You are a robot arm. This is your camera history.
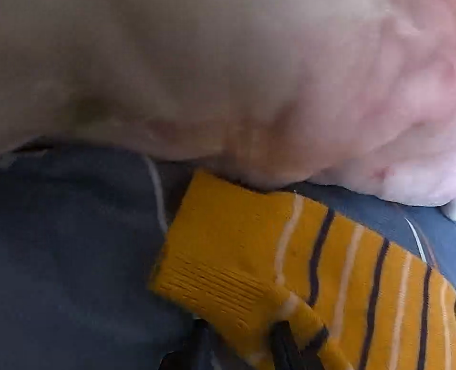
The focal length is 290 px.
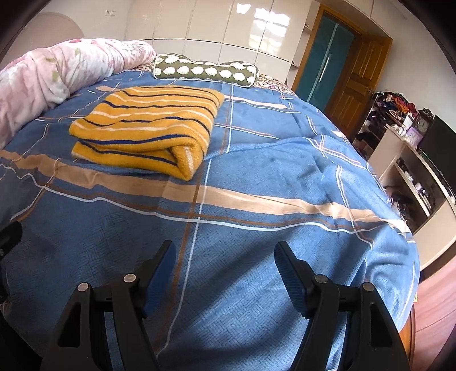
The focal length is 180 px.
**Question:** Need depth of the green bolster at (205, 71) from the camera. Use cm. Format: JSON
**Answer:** {"answer_cm": 52.2}

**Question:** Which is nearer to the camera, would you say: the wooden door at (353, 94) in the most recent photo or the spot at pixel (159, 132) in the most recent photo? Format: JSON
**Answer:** {"answer": "spot at pixel (159, 132) in the most recent photo"}

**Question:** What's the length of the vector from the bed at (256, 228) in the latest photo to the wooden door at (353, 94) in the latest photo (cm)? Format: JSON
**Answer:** {"answer_cm": 295.1}

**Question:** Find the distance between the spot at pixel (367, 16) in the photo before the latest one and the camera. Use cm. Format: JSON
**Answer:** {"answer_cm": 7.4}

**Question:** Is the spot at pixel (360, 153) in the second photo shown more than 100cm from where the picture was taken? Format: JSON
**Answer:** {"answer": true}

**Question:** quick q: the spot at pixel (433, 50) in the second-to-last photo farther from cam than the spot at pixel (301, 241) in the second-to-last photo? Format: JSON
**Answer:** {"answer": false}

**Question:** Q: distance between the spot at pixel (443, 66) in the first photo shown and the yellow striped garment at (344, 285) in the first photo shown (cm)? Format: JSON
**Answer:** {"answer_cm": 11.4}

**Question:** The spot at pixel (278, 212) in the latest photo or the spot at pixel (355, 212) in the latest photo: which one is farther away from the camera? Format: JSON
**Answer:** {"answer": "spot at pixel (355, 212) in the latest photo"}

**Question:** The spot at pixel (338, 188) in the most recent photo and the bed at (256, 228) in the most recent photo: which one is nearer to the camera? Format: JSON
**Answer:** {"answer": "bed at (256, 228) in the most recent photo"}

